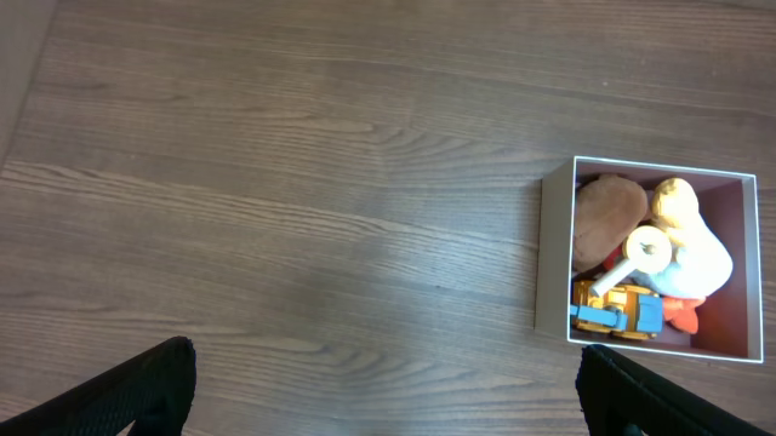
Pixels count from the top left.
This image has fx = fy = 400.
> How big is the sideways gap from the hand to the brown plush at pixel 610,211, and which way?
23.7 cm to the right.
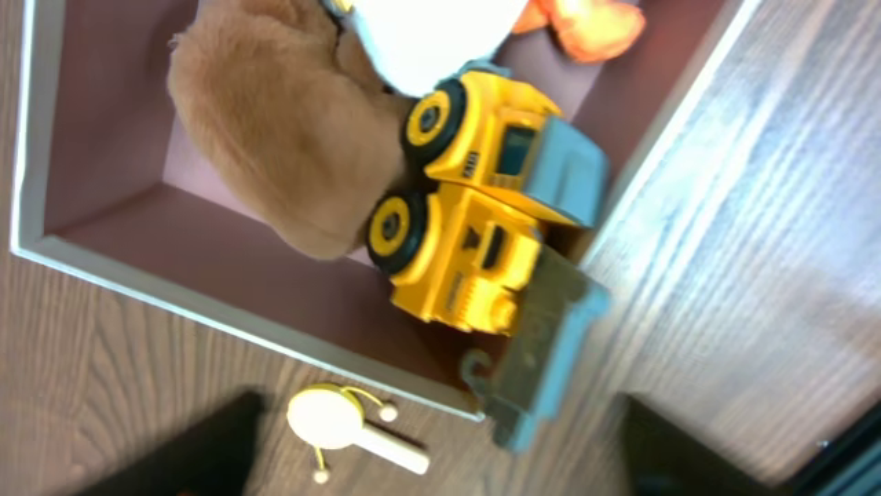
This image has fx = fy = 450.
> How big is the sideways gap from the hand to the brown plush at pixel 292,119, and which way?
5.3 cm to the left.
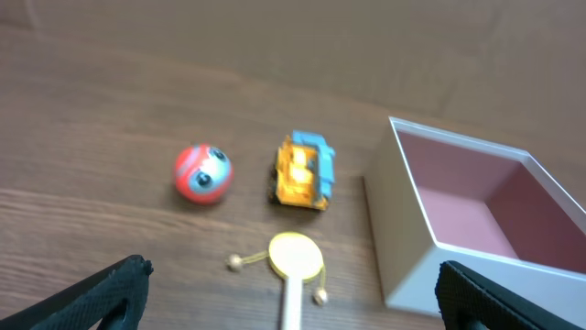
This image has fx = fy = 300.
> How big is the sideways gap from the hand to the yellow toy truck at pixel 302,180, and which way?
0.8 cm to the right.
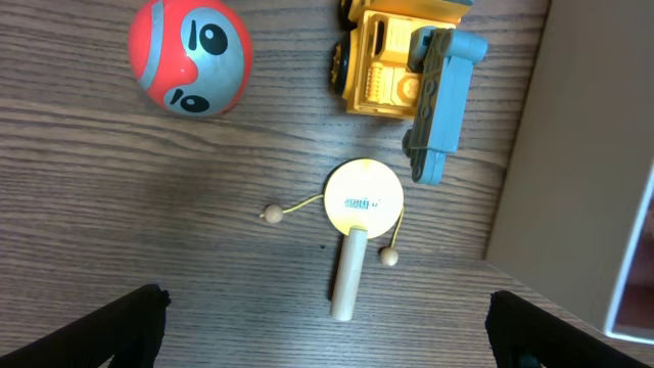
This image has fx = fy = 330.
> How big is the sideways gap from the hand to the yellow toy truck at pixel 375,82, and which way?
2.2 cm to the right.
